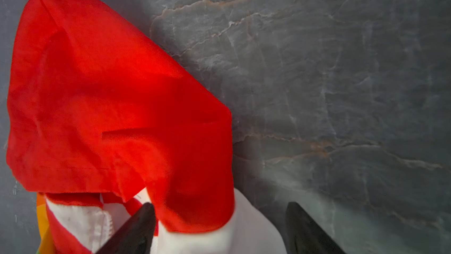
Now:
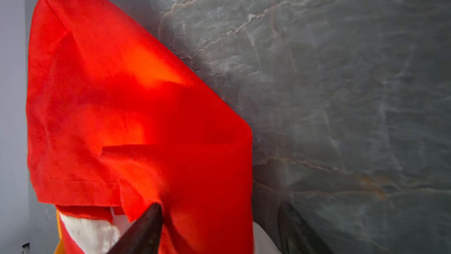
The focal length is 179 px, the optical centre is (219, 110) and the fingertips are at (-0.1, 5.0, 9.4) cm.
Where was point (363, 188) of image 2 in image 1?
[312, 150]
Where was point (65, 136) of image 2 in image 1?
[57, 126]
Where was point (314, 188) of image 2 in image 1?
[279, 155]
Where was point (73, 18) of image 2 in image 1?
[67, 16]
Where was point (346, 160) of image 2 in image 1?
[301, 131]
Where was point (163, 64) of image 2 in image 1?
[156, 59]
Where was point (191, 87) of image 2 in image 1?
[181, 79]
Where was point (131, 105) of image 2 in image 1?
[124, 95]
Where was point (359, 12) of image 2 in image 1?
[307, 24]
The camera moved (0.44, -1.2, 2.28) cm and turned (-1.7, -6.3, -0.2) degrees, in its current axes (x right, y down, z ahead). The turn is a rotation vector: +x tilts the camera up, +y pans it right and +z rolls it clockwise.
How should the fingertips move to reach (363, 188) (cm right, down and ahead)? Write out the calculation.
Same point in image 1: (312, 150)
Lens distortion: small
With the camera's turn undone = (312, 150) rotated by (1.7, 6.3, 0.2) degrees = (338, 147)
Disparity in y = 147 - 188 = -41 px
Pixels from centre = 147 - 110 = 37 px
Depth = (focal length * move down - pixels from centre * move ahead) / disparity = (179 * (-1.2) - 37 * 2.28) / (-41) = (-214.8 - 84.36) / (-41) = -299.16 / (-41) = 7.3 cm
Right of the camera ≈ 5.9 cm
Down from the camera ≈ 3.0 cm
From the fingertips = (right, down, depth) - fingertips = (5.9, 3.0, 7.3) - (-0.1, 5.0, 9.4) = (6.0, -2.0, -2.1) cm
Would the fingertips close on that exact spot? no
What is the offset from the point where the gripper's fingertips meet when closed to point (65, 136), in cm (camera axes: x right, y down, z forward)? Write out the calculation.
Same point in image 1: (57, 126)
Lens distortion: small
With the camera's turn undone = (57, 126) rotated by (1.7, 6.3, 0.2) degrees = (90, 119)
Disparity in x = 90 - 65 = 25 px
Pixels from centre = 90 - 219 = -129 px
Depth = (focal length * move right - pixels from centre * move ahead) / disparity = (179 * 0.44 - (-129) * 2.28) / 25 = (78.76 - (-294.12)) / 25 = 372.88 / 25 = 14.9 cm
Right of the camera ≈ -12.9 cm
Down from the camera ≈ 2.0 cm
From the fingertips = (right, down, depth) - fingertips = (-12.9, 2.0, 14.9) - (-0.1, 5.0, 9.4) = (-12.8, -3.0, 5.5) cm
Would the fingertips close on that exact spot? no
